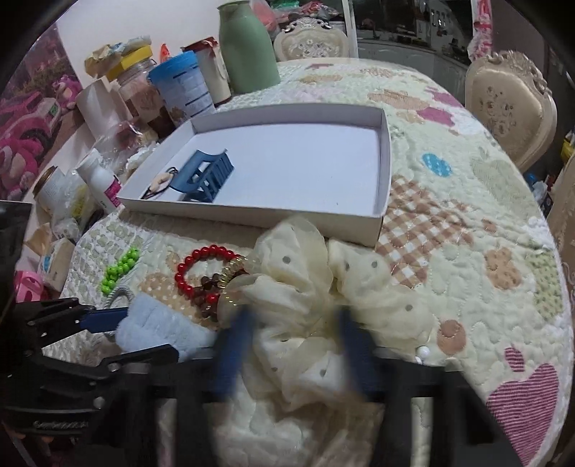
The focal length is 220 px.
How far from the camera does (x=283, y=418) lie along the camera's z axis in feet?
0.372

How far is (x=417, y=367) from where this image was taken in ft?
0.220

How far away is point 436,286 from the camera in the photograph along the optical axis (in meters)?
0.139

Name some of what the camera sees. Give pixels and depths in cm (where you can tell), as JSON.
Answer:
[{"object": "white tray", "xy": [383, 151]}, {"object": "cream scrunchie", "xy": [323, 305], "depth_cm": 11.4}]

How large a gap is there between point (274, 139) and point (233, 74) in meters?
0.345

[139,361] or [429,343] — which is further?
[429,343]

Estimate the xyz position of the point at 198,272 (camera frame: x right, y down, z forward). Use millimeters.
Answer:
(-80, 16, 184)

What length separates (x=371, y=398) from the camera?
6.2 centimetres

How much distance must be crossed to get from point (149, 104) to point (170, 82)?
0.351 ft

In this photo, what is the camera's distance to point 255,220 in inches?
7.24

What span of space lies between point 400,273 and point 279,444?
0.484 feet

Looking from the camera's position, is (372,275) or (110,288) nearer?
(372,275)

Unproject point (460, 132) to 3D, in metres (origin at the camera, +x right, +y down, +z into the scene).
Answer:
(0.278, -0.199, 0.238)

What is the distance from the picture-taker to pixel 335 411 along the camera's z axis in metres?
0.111

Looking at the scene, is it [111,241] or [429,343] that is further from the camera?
[111,241]

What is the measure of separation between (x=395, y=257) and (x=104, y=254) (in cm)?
34.8

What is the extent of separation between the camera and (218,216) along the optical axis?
19.5 centimetres

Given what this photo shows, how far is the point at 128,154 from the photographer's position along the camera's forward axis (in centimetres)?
33.1
